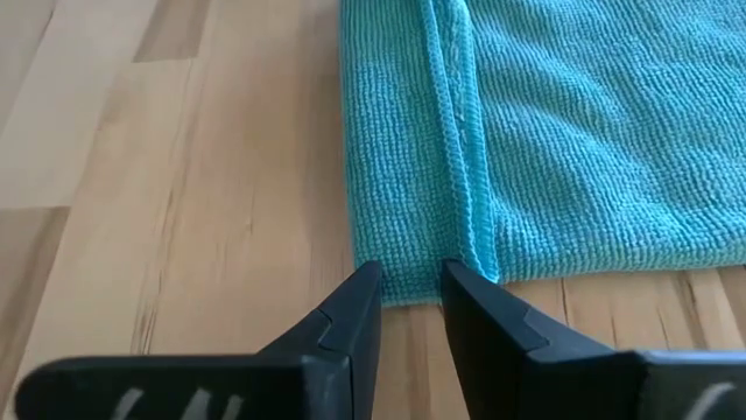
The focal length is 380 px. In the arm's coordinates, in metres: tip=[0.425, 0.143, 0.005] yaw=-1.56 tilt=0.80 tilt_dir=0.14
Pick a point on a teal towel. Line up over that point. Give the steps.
Teal towel: at (544, 112)
Spot straight below the gripper: (412, 275)
Offset right in the picture ≈ 0.048 m
Offset up in the picture ≈ 0.055 m
Picture right, in the arm's axes = (cos(yaw), sin(yaw)) = (cos(-1.56), sin(-1.56)) = (0.011, -1.000)
Picture up, in the arm's axes = (-sin(yaw), cos(yaw)) = (1.000, 0.011)
Move = offset right * picture right + offset up * picture up = 0.048 * (0.011, -1.000) + 0.055 * (1.000, 0.011) = (0.056, -0.047) m
New position = tip + move = (0.425, 0.143) + (0.056, -0.047) = (0.481, 0.096) m
Distance to move = sqrt(0.056^2 + (-0.047)^2) = 0.073 m
Lined up before the move (within 0.02 m)? 0.073 >= 0.02, so no
